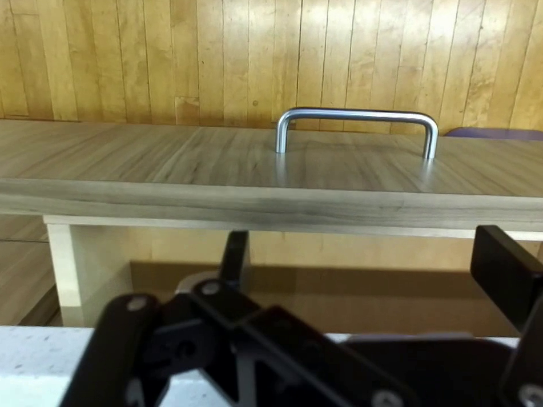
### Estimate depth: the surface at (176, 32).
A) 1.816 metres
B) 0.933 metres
B

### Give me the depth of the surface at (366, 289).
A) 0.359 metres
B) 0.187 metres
A

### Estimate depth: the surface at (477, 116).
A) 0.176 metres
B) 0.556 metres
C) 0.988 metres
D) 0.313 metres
C

